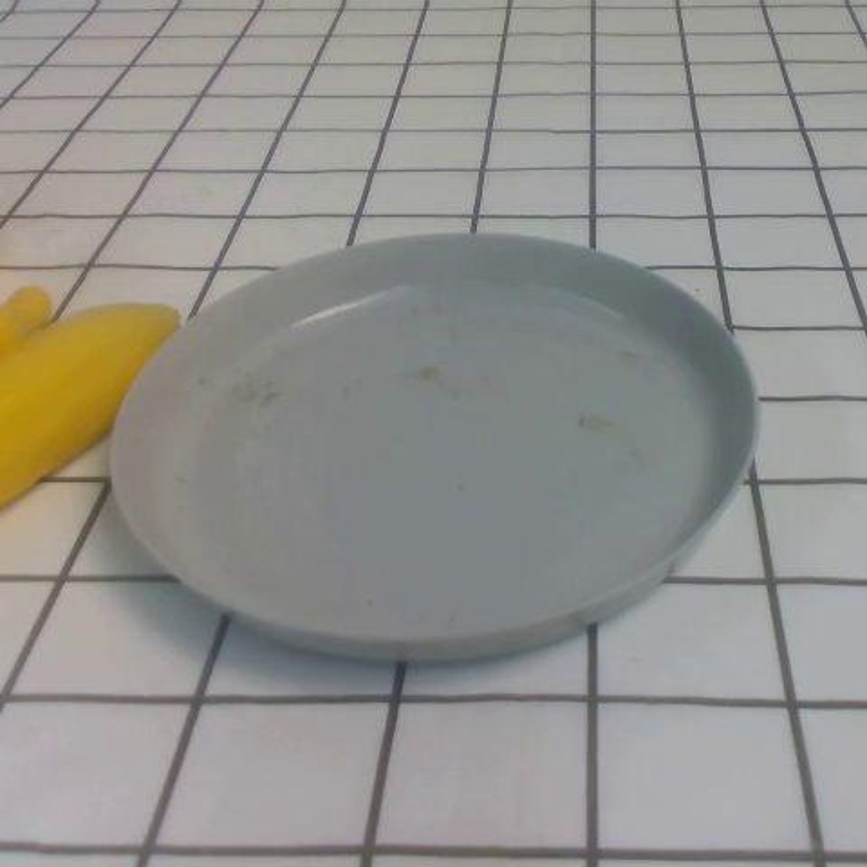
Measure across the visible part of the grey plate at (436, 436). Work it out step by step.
Actual size ≈ 19.2 cm
Opposite edges: (111, 448), (754, 448)
Apparent size = 754 − 111 = 643 px
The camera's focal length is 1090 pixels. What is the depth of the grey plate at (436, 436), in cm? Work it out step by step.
Distance = focal length × actual size ÷ apparent size = 1090 × 19.2 ÷ 643 = 32.5 cm
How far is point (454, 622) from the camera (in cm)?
29.9
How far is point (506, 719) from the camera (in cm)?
27.8
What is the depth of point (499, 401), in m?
0.37
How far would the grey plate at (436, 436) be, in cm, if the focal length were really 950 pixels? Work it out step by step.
Distance = focal length × actual size ÷ apparent size = 950 × 19.2 ÷ 643 = 28.4 cm
